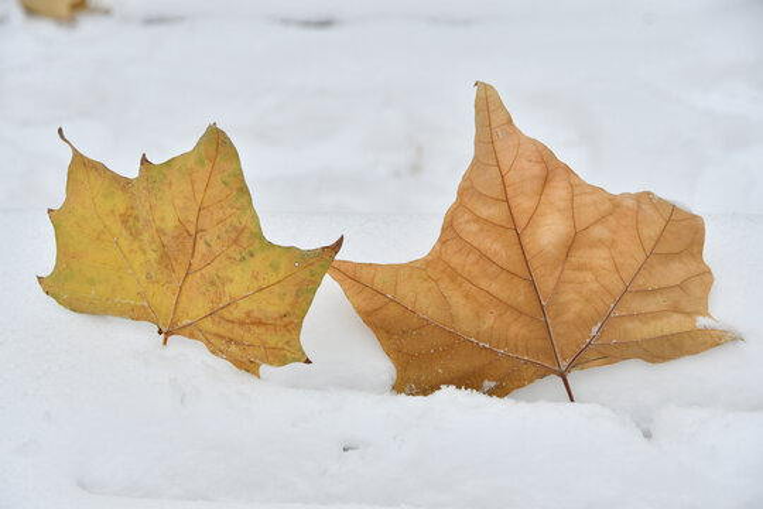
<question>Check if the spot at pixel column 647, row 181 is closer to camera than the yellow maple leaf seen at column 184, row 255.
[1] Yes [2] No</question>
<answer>2</answer>
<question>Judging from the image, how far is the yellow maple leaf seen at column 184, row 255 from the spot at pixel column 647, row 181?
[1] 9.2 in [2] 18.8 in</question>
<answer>1</answer>
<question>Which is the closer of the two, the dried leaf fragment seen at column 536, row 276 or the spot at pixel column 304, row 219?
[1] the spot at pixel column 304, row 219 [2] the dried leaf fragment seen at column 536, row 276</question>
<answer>2</answer>
